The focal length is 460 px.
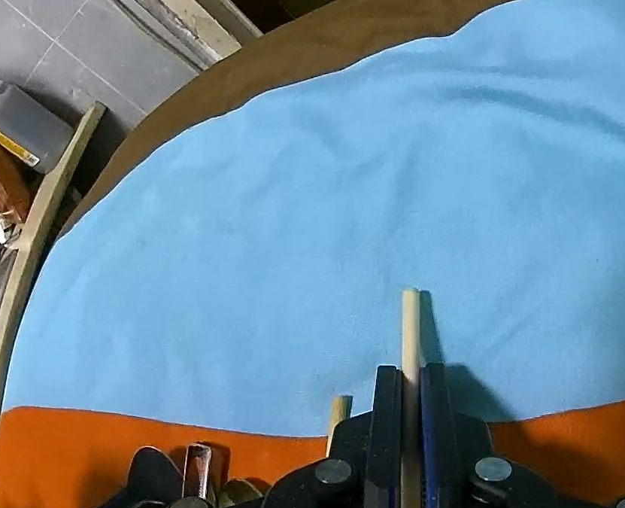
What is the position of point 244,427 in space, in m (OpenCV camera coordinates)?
(-0.025, 0.060, 0.154)

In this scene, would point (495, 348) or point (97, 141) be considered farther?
point (97, 141)

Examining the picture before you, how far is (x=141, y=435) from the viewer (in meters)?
0.188

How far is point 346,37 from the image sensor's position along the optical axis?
0.199m

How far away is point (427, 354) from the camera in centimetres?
12.1

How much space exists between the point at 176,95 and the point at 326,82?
0.153 meters

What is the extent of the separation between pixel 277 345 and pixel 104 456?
0.412ft

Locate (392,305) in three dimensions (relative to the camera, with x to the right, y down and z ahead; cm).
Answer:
(2.3, 1.5, 13.3)

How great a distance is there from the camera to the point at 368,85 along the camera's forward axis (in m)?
0.172

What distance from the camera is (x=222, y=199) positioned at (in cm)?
20.3

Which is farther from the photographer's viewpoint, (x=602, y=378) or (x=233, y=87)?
(x=233, y=87)

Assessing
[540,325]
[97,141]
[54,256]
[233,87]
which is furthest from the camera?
[97,141]

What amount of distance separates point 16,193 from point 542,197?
76.4 cm

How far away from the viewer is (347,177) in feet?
0.529

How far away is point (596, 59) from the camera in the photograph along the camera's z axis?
11.8 cm

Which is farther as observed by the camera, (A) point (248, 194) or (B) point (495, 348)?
(A) point (248, 194)

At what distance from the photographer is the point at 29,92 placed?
63.2 cm

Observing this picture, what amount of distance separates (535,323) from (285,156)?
12.0 cm

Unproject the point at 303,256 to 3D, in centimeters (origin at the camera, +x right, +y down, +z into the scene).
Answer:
(-0.3, 0.1, 16.1)

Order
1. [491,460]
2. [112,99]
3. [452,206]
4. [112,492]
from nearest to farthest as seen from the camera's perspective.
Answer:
[491,460] → [452,206] → [112,492] → [112,99]

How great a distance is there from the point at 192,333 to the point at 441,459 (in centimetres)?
12.9

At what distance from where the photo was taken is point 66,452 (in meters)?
0.226

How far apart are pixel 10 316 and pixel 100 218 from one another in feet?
1.051
